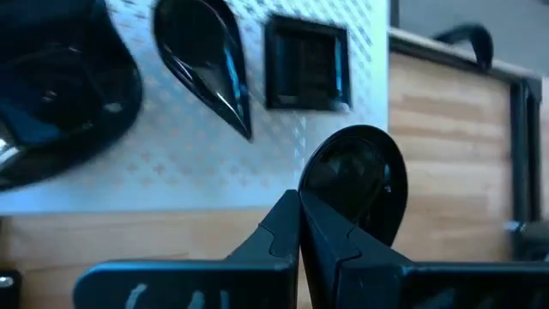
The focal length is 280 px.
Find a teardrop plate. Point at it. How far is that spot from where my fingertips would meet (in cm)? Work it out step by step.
Where the fingertips would meet: at (302, 205), depth ≈ 11.0 cm
Teardrop plate: at (206, 59), depth ≈ 18.0 cm
Forward = object depth − fingertip depth = 18.0 − 11.0 = 7.0 cm
Right of the fingertips ≈ -5.6 cm
Down from the fingertips ≈ -8.2 cm
Distance = √(forward² + right² + down²) = √(7.0² + (-5.6)² + (-8.2)²) = 12.1 cm
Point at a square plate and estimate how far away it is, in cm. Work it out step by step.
Position in the image: (306, 63)
Opposite edges: (307, 21), (307, 109)
Span in the image = 109 − 21 = 88 px
True span ≈ 6.7 cm
Distance from the camera = focal length × true span / span in the image = 280 × 6.7 / 88 = 21.3 cm
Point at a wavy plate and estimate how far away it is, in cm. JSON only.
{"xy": [59, 94], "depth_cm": 15.3}
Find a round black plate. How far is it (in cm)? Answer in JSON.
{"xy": [356, 185], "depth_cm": 13.1}
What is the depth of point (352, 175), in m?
0.131
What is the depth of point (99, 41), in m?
0.162
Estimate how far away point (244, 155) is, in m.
0.200
